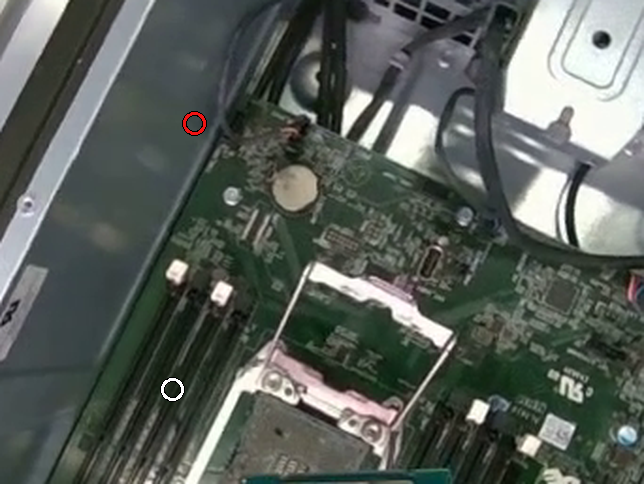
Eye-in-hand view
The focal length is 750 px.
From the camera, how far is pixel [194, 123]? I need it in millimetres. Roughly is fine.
Estimated at 293 millimetres.
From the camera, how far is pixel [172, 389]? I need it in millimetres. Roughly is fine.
Roughly 310 millimetres from the viewpoint.
